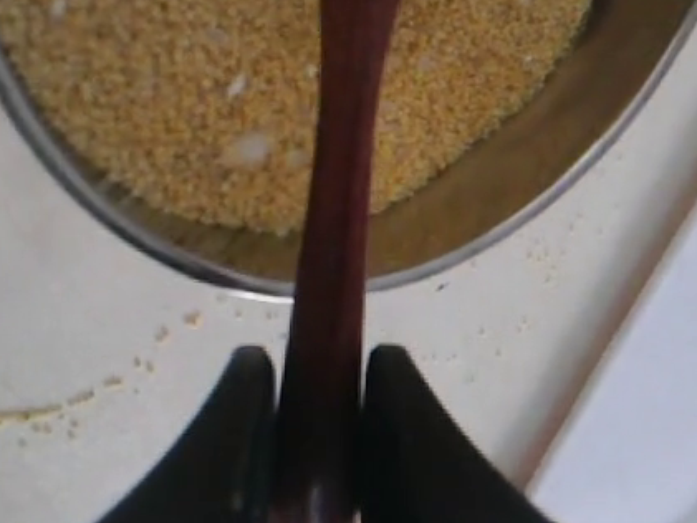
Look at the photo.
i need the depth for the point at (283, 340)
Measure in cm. Depth: 22.9 centimeters.
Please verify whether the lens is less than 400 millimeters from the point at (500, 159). yes
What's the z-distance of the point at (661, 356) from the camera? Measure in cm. That's 35.4 centimeters.
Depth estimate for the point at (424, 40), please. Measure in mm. 147 millimeters.
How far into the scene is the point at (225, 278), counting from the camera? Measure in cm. That's 12.1 centimeters.
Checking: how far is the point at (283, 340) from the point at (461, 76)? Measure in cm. Looks like 10.3 centimeters.
